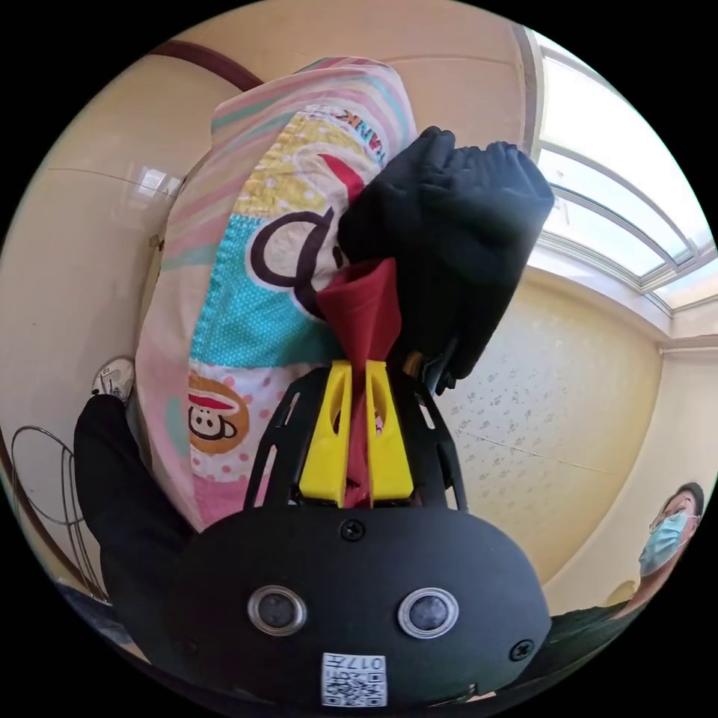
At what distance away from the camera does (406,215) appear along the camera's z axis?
15.7 cm

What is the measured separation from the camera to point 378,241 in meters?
0.18

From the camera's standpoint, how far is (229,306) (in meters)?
0.13

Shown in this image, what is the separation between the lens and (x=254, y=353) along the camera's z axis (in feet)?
0.51

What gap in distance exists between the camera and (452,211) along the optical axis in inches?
5.56

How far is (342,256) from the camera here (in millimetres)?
198

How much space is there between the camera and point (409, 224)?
6.35 inches

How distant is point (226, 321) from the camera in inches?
5.27
